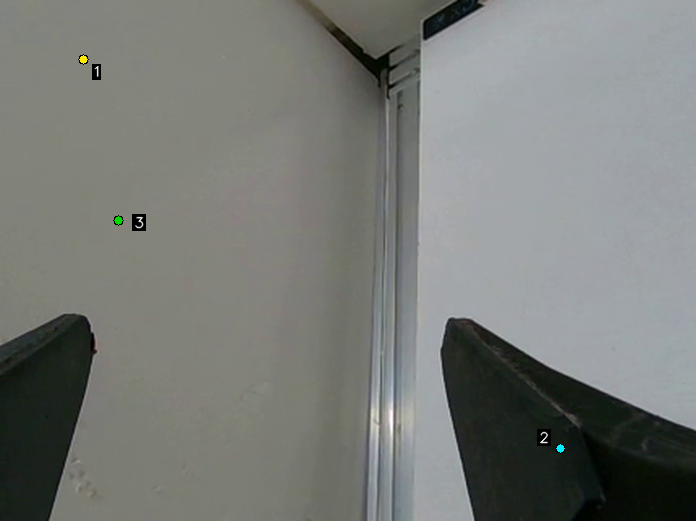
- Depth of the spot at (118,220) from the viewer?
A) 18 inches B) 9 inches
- A
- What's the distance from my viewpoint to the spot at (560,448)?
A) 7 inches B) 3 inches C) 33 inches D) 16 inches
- B
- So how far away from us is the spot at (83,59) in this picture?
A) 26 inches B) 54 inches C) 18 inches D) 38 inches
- C
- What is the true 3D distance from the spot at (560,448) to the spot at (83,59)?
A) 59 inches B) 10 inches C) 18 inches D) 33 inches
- C
